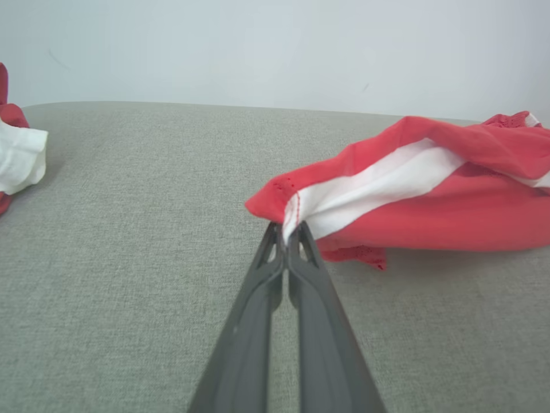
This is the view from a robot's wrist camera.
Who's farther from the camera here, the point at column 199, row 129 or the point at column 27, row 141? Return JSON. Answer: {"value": "point at column 199, row 129"}
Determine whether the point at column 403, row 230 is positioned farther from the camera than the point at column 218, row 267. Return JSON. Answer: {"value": false}
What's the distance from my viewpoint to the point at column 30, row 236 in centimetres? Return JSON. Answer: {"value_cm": 18.8}
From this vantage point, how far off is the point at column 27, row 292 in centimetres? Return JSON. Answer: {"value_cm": 15.9}
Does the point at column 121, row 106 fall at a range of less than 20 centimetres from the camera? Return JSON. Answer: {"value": false}
